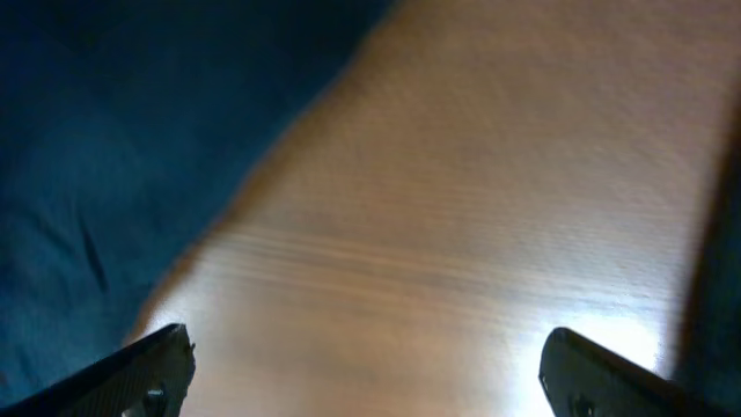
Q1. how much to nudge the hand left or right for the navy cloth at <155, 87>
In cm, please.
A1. left: 12.4 centimetres

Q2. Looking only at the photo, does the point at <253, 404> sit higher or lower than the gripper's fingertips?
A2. lower

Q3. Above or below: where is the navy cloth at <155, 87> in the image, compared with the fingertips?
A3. above

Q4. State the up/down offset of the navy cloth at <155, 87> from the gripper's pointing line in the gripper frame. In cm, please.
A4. up: 4.4 centimetres

